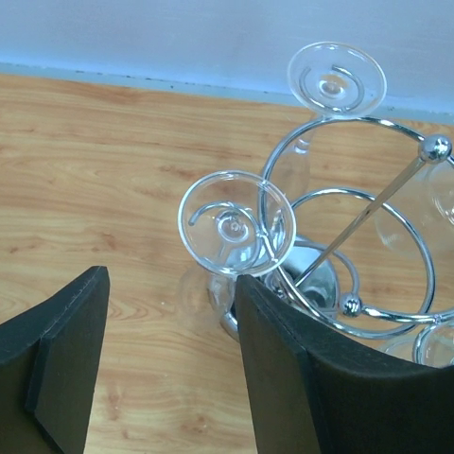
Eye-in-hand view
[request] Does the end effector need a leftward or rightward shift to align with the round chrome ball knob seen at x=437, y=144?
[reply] Right
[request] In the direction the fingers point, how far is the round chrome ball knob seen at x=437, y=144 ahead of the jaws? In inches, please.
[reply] Roughly 3 in
